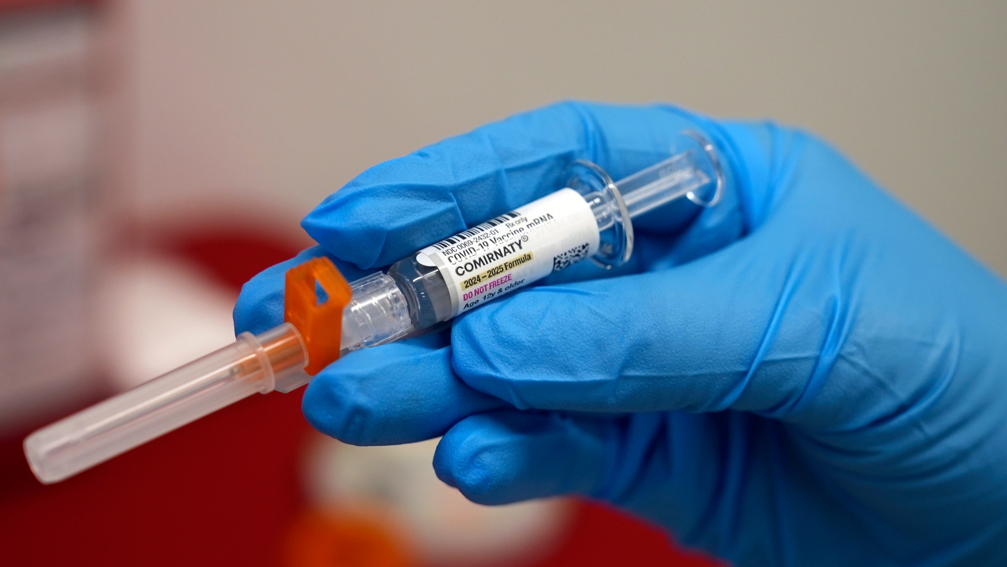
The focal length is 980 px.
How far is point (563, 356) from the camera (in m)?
0.15
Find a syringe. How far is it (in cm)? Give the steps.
Pixel: (387, 304)
Endpoints: (29, 460), (719, 162)
Size in the image = sqrt((719 - 29)**2 + (460 - 162)**2) = 752 px
Actual size ~ 11.5 cm
Depth = focal length * actual size / size in the image = 980 * 11.5 / 752 = 15.0 cm
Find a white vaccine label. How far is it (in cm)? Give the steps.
Pixel: (513, 249)
Endpoints: (445, 277), (592, 215)
Size in the image = sqrt((592 - 445)**2 + (277 - 215)**2) = 160 px
Actual size ~ 2.5 cm
Depth = focal length * actual size / size in the image = 980 * 2.5 / 160 = 15.3 cm
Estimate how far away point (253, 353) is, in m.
0.14
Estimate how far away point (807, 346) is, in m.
0.16
